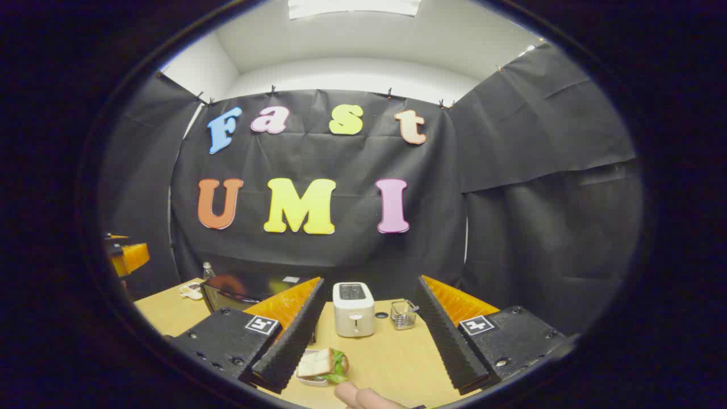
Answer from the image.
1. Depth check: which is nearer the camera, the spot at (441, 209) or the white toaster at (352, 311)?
the white toaster at (352, 311)
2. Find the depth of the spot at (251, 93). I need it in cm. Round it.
88 cm
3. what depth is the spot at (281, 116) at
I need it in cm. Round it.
91 cm
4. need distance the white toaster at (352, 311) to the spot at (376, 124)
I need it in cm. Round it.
110 cm
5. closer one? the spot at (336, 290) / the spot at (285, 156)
the spot at (336, 290)
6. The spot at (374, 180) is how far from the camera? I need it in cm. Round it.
97 cm
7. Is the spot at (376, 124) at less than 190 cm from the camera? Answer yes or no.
yes
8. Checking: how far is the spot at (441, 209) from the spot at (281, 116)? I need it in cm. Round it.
115 cm
